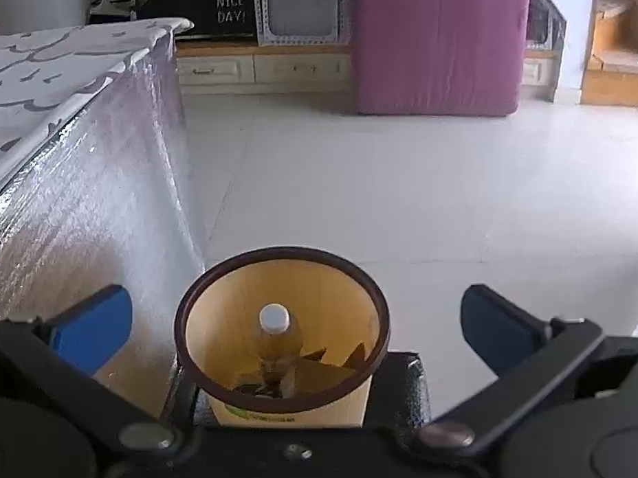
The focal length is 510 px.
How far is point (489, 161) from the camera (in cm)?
181.4
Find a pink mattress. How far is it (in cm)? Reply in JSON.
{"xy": [440, 3], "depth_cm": 190.4}
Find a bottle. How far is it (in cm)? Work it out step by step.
Location: (280, 341)
Edges: (256, 344), (302, 344)
Span in the image = 302 - 256 = 46 px
Actual span ≈ 5.5 cm
Depth = focal length · actual span / span in the image = 510 · 5.5 / 46 = 61.0 cm
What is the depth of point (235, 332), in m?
0.676
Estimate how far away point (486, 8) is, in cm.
189.4
